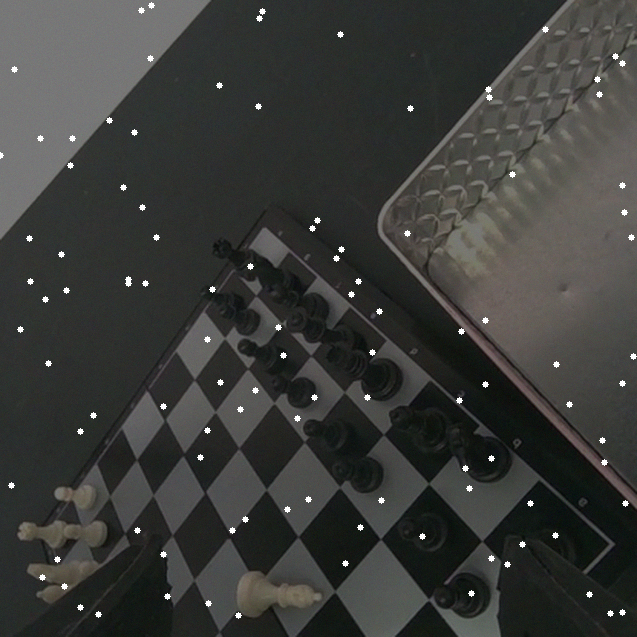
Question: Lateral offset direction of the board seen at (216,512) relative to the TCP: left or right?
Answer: left

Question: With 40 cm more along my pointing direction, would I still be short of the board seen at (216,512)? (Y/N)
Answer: N

